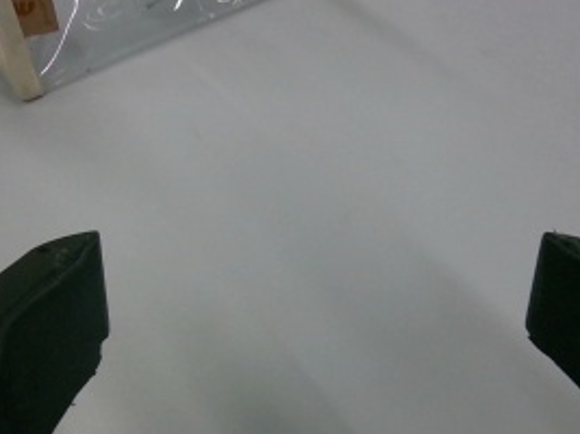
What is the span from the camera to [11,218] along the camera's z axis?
0.19 metres

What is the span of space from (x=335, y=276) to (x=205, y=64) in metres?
0.14

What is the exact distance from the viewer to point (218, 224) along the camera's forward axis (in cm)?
18.8

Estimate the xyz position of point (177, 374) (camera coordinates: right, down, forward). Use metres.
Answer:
(-0.037, 0.052, 0.154)

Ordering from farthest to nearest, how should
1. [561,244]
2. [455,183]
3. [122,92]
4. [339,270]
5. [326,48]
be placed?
[326,48]
[122,92]
[455,183]
[339,270]
[561,244]

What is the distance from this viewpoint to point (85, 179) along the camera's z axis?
19.9cm

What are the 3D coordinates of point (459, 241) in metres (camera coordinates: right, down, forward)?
(0.066, 0.010, 0.187)

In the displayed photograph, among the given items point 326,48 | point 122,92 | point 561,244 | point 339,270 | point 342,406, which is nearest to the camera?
point 561,244

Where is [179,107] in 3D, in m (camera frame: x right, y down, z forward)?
(-0.053, -0.052, 0.224)

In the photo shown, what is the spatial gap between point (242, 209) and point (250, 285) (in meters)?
0.03

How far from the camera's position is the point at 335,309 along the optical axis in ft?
0.56

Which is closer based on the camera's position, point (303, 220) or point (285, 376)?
point (285, 376)

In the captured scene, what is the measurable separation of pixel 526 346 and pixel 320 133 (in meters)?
0.12

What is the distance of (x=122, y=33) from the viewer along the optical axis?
0.26 metres

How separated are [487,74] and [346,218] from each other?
0.391ft

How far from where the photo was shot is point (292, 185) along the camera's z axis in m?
0.20

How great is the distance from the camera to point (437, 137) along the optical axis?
21.8 centimetres

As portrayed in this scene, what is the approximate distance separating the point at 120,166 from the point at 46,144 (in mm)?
38

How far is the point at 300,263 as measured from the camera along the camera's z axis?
0.18 meters

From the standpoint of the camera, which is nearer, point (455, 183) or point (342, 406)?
point (342, 406)

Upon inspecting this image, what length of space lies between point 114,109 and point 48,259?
0.17m

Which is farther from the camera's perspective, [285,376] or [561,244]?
[285,376]

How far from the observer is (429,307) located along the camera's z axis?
0.561 feet
